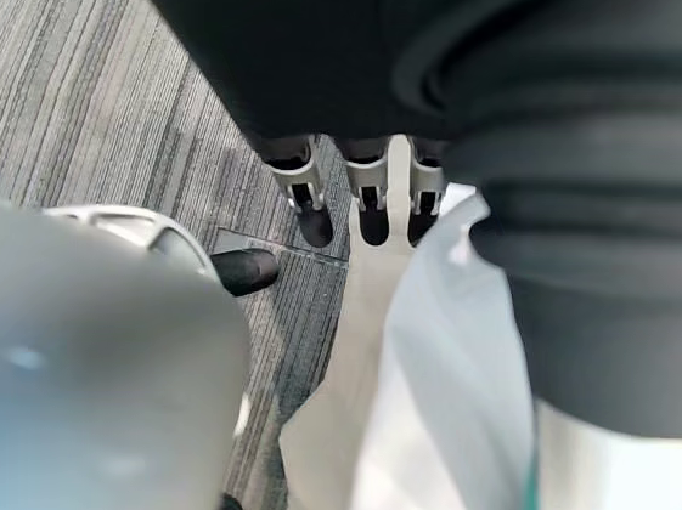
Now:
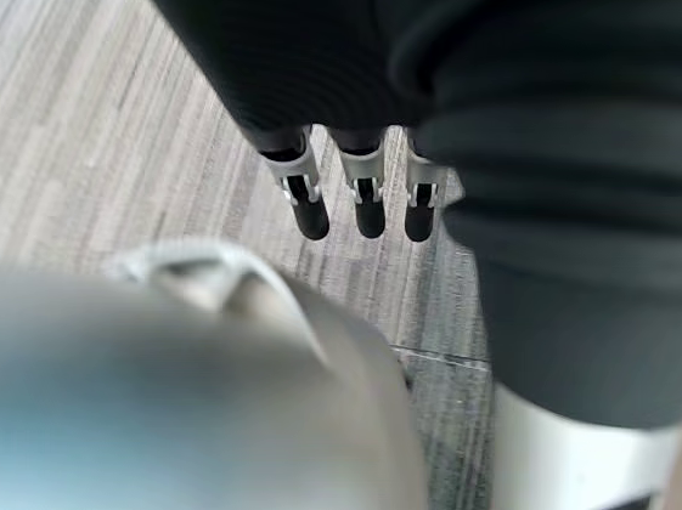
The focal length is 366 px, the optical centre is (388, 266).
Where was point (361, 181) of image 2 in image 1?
on the gripper
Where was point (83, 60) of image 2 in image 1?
out of view
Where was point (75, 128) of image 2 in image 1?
out of view
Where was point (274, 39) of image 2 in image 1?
on the gripper
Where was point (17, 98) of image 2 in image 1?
out of view
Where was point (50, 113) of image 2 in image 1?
out of view
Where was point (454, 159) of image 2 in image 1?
on the gripper
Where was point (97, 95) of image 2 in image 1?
out of view
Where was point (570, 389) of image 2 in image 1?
on the gripper
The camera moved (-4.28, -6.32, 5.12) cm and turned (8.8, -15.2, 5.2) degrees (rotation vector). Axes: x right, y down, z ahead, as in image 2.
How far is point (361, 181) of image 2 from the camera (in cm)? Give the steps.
Same point in image 1: it moves with the camera, so can't triangulate
Estimated depth: about 16.1 cm
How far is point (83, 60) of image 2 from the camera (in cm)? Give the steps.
Same point in image 1: out of view, so can't triangulate
Estimated depth: about 72.6 cm
